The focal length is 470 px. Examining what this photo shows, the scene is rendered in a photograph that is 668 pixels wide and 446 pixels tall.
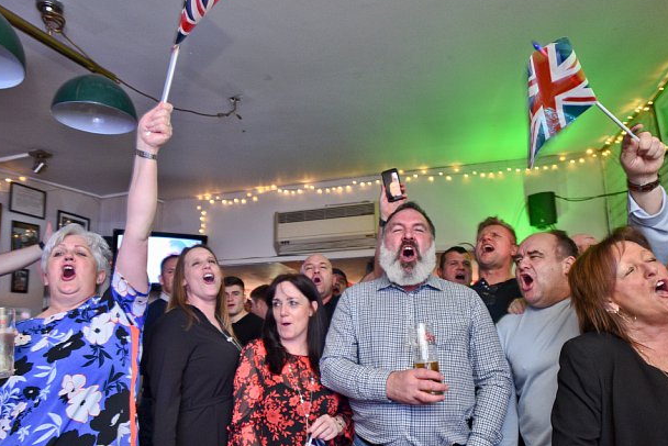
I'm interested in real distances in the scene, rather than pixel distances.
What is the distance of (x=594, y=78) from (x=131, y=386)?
3.88m

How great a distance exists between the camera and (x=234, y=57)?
327 centimetres

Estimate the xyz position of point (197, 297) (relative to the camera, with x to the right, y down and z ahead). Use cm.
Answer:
(-60, 33, 202)

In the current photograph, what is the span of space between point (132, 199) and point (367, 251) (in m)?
4.15

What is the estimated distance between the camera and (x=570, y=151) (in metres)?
5.19

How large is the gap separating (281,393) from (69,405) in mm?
740

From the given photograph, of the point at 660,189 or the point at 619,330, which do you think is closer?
the point at 619,330

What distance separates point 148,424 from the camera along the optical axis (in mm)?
2112

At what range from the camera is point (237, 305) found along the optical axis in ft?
11.2

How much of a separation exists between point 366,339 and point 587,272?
0.78 metres

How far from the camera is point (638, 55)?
3571 millimetres

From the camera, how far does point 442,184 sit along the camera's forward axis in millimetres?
5540

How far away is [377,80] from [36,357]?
2.98 m

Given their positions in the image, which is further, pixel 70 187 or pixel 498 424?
pixel 70 187

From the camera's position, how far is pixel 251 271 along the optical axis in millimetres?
6314

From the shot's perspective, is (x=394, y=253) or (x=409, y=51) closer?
(x=394, y=253)

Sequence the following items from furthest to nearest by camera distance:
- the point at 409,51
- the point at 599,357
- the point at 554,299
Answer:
the point at 409,51
the point at 554,299
the point at 599,357

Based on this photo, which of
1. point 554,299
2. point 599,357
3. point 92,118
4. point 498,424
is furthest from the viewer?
point 92,118

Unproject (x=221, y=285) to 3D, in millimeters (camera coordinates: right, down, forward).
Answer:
(-505, 283, 2056)

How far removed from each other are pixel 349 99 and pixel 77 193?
4095 millimetres

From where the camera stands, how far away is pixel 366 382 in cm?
158

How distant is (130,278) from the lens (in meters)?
1.55

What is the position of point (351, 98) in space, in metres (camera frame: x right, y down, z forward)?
(0.12, -0.96, 3.90)
